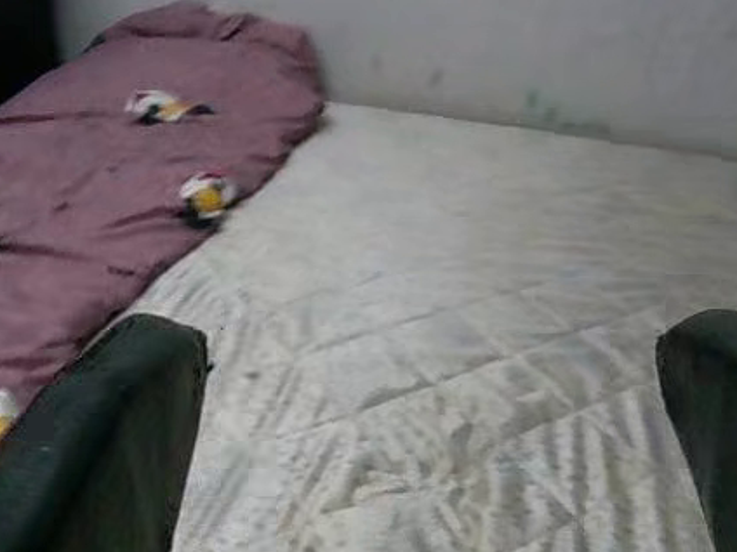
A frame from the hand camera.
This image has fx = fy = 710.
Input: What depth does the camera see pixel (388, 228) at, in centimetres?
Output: Somewhere near 90 cm.
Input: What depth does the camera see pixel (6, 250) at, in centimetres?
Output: Somewhere near 77 cm.
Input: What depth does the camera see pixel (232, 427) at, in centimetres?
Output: Somewhere near 59 cm.
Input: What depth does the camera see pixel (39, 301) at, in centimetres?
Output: Somewhere near 68 cm.
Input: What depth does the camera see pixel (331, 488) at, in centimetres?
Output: Somewhere near 54 cm.
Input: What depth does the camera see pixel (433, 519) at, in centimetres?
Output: Somewhere near 52 cm.
